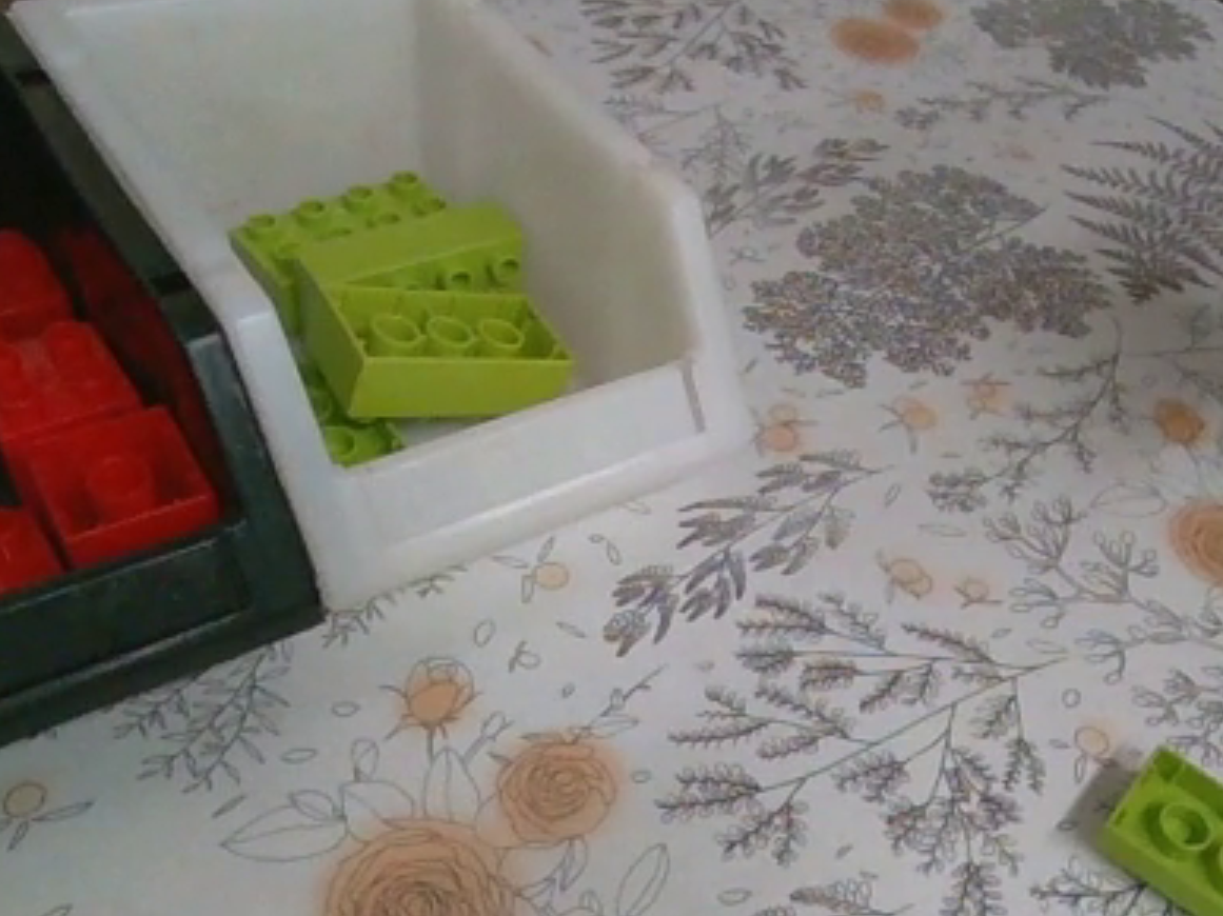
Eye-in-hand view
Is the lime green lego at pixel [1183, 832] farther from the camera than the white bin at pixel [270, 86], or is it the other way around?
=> the white bin
